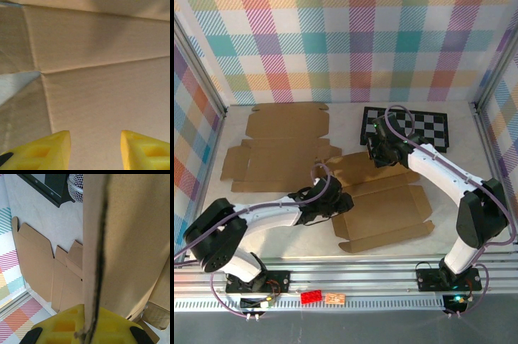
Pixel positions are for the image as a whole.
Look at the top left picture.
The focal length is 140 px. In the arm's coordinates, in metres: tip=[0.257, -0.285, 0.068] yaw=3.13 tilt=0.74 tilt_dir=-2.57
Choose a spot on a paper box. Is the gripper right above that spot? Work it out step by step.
Paper box: pixel (124, 99)
Spot straight below the gripper: (66, 121)
Gap right in the image ≈ 0.075 m
Gap up in the image ≈ 0.013 m
Image right, in the arm's axes = (cos(yaw), sin(yaw)) = (cos(3.13), sin(3.13)) = (-1.000, 0.012)
Image up, in the arm's axes = (-sin(yaw), cos(yaw)) = (-0.012, -1.000)
Move = gap right × image right + gap up × image up = 0.075 × (-1.000, 0.012) + 0.013 × (-0.012, -1.000) = (-0.075, -0.012) m
Target = tip + move = (0.257, -0.285) + (-0.075, -0.012) = (0.182, -0.297) m
Length of the move = √((-0.075)² + (-0.012)²) = 0.076 m
Lined up (within 0.02 m)? 0.076 ≥ 0.02, so no
